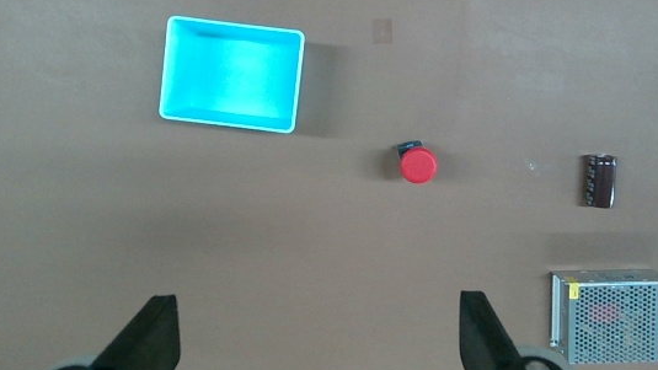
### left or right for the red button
Right.

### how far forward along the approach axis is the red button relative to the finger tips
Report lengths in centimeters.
Approximately 34.5 cm.

